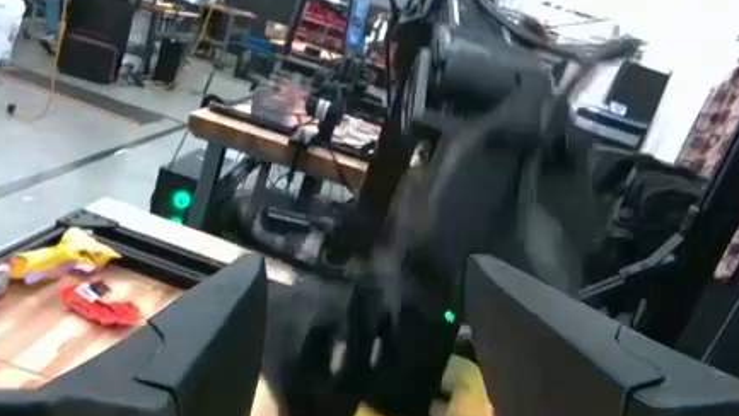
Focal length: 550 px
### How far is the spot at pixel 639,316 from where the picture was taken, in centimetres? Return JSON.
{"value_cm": 67.7}

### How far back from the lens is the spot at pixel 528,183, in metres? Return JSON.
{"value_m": 0.219}

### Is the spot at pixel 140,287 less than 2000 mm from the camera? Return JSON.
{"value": true}

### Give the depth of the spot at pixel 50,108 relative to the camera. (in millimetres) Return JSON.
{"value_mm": 4184}

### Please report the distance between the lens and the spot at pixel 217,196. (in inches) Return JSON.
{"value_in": 81.3}

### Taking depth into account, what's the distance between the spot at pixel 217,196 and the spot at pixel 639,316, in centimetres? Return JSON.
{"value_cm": 166.0}

